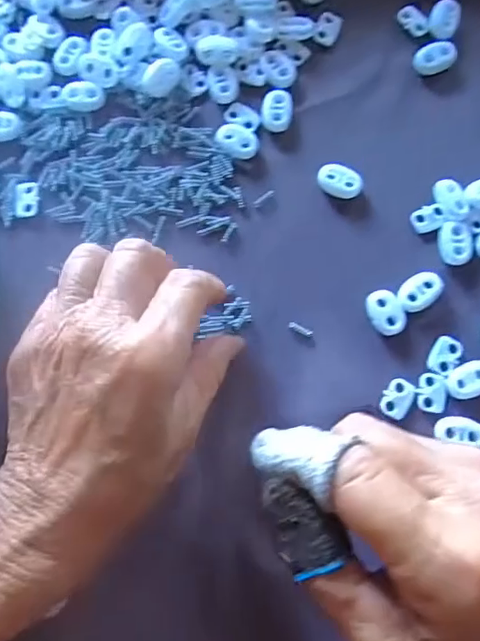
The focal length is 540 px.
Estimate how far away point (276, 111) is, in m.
0.28
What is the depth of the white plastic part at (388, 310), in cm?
26.7
